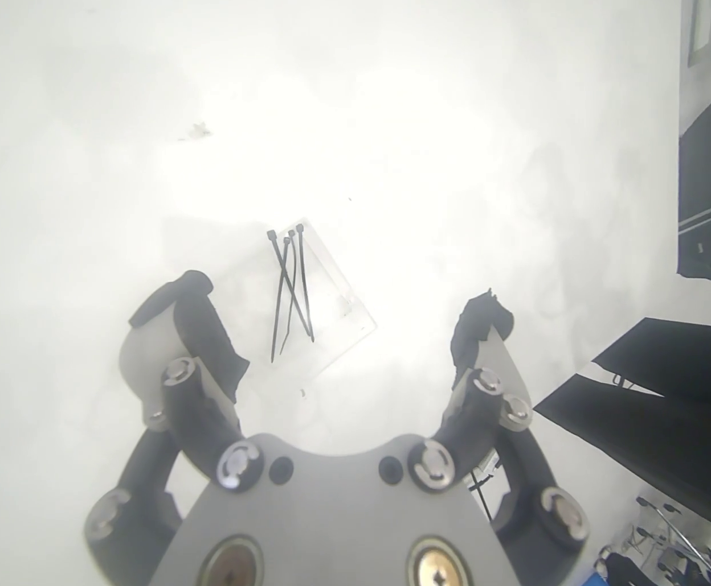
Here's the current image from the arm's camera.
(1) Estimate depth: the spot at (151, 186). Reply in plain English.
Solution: 15.3 centimeters.
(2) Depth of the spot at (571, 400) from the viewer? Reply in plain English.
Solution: Looks like 68.2 centimeters.
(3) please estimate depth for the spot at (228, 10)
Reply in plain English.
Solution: Its depth is about 14.9 centimeters.
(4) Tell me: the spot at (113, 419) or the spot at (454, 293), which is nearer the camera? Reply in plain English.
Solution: That's the spot at (113, 419).
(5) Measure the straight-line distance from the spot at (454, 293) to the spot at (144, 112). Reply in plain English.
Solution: 27.5 centimeters
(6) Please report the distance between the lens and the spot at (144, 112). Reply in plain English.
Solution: Roughly 14.4 centimeters.
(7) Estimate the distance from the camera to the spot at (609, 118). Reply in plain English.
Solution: Close to 27.8 centimeters.
